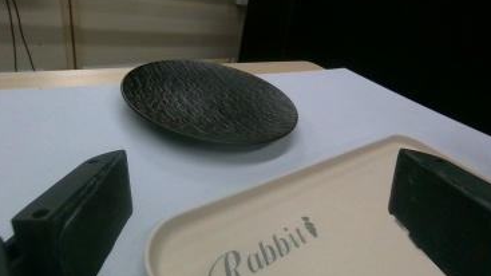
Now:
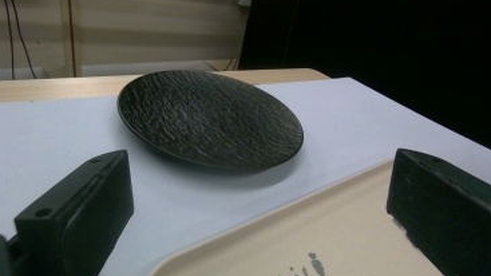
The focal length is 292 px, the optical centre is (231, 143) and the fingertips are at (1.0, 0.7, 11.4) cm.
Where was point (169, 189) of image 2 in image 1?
[170, 163]
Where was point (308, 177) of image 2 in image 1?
[302, 154]
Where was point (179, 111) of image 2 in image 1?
[180, 96]
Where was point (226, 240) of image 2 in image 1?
[225, 203]
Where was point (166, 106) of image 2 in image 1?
[167, 92]
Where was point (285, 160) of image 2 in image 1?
[280, 136]
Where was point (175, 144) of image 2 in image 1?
[176, 123]
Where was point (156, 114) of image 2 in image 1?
[157, 98]
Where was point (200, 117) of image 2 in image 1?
[199, 101]
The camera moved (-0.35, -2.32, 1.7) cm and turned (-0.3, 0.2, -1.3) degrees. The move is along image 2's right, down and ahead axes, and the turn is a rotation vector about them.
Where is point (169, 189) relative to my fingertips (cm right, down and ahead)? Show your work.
Same point in image 1: (170, 163)
Lens distortion: small
Corrected for the turn = (170, 163) rotated by (0.3, -0.2, 1.3) degrees = (169, 160)
Parallax in y = 160 - 189 = -29 px
Pixels from centre = 160 - 143 = 17 px
Depth = (focal length · move down - pixels from centre · move ahead) / parallax = (292 · (-2.32) - 17 · 1.7) / (-29) = (-677.44 - 28.9) / (-29) = -706.34 / (-29) = 24.4 cm
Right of the camera = (x - centre x) · depth / focal length = (169 - 231) · 24.4 / 292 = -5.2 cm
Down from the camera = (y - centre y) · depth / focal length = (189 - 143) · 24.4 / 292 = 3.8 cm
Offset = (right, down, depth) - fingertips = (-5.2, 3.8, 24.4) - (1.0, 0.7, 11.4) = (-6.2, 3.1, 13.0) cm
Between the fingers? no
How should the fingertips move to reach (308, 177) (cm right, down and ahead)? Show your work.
Same point in image 1: (302, 154)
Lens distortion: small
Corrected for the turn = (302, 154) rotated by (0.3, -0.2, 1.3) degrees = (301, 154)
Parallax in y = 154 - 177 = -23 px
Pixels from centre = 154 - 143 = 11 px
Depth = (focal length · move down - pixels from centre · move ahead) / parallax = (292 · (-2.32) - 11 · 1.7) / (-23) = (-677.44 - 18.7) / (-23) = -696.14 / (-23) = 30.3 cm
Right of the camera = (x - centre x) · depth / focal length = (308 - 231) · 30.3 / 292 = 8.0 cm
Down from the camera = (y - centre y) · depth / focal length = (177 - 143) · 30.3 / 292 = 3.5 cm
Offset = (right, down, depth) - fingertips = (8.0, 3.5, 30.3) - (1.0, 0.7, 11.4) = (7.0, 2.8, 18.9) cm
Between the fingers? no
